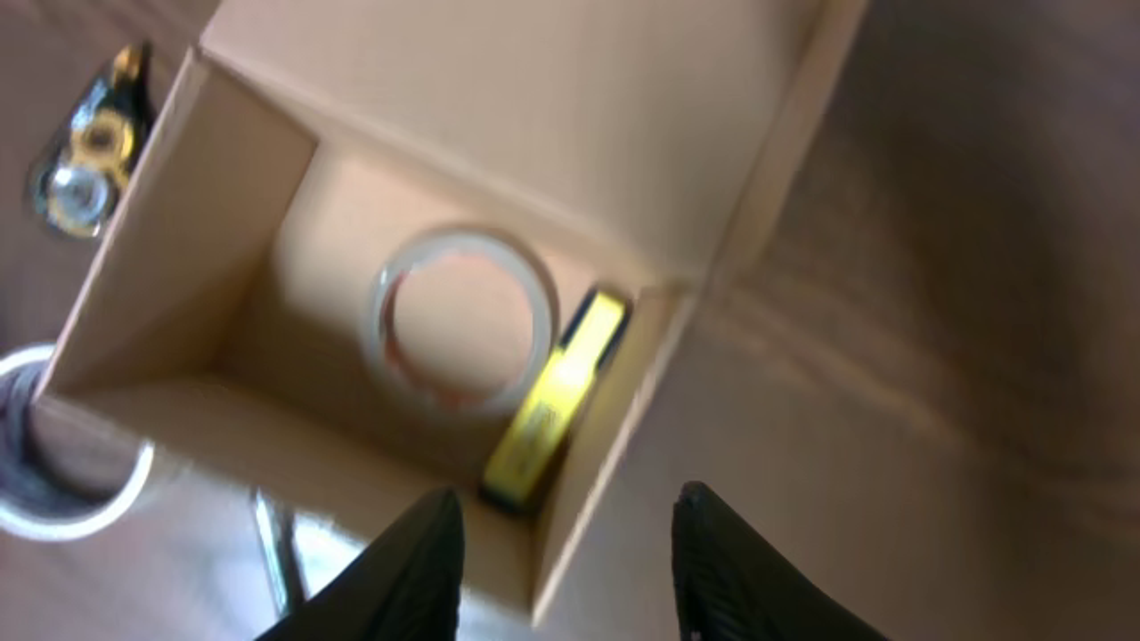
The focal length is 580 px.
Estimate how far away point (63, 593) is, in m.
0.295
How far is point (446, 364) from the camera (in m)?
0.295
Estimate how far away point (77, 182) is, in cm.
27.8
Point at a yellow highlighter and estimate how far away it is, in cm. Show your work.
Pixel: (512, 474)
Endpoints: (498, 505), (609, 296)
Size in the image = √((609 − 498)² + (505 − 296)²) = 237 px
Actual size ≈ 11.9 cm
Distance = focal length × actual size / size in the image = 580 × 11.9 / 237 = 29.1 cm
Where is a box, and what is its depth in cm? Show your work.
Pixel: (592, 125)
Endpoints: (171, 95), (692, 309)
Size in the image = √((692 − 171)² + (309 − 95)²) = 563 px
Actual size ≈ 19.3 cm
Distance = focal length × actual size / size in the image = 580 × 19.3 / 563 = 19.9 cm
